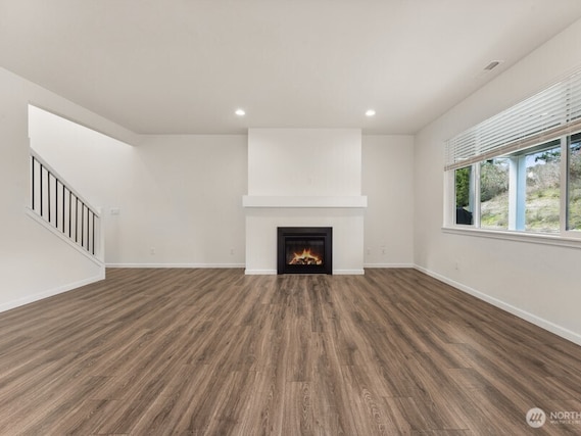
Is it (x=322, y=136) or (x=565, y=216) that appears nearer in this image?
(x=565, y=216)

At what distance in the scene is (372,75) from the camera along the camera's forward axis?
9.90 ft

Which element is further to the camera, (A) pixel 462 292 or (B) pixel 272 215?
(B) pixel 272 215

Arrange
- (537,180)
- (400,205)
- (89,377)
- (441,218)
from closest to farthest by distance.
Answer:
(89,377)
(537,180)
(441,218)
(400,205)

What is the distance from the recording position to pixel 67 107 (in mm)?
3956

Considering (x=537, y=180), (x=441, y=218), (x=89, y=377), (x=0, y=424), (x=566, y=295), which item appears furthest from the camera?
(x=441, y=218)

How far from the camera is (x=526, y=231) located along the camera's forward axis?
272 centimetres

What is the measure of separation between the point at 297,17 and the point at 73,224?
550 centimetres

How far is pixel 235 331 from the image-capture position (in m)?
2.43

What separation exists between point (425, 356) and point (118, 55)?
3.91m

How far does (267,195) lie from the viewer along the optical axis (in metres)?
5.01

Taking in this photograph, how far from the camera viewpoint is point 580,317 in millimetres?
2054

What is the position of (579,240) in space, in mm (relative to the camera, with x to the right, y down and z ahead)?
(2375, 185, 2067)

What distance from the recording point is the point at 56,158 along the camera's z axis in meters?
5.66

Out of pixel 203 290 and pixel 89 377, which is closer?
pixel 89 377

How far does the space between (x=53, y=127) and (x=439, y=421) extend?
750 centimetres

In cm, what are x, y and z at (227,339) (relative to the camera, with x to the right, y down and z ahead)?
(-53, 103, 227)

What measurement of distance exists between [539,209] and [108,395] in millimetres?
3898

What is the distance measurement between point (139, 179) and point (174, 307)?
144 inches

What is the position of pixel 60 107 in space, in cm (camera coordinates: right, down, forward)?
(-318, -153, 385)

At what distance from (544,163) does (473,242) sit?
4.09 ft

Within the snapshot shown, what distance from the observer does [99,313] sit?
2.94 meters

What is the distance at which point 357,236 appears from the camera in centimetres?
497
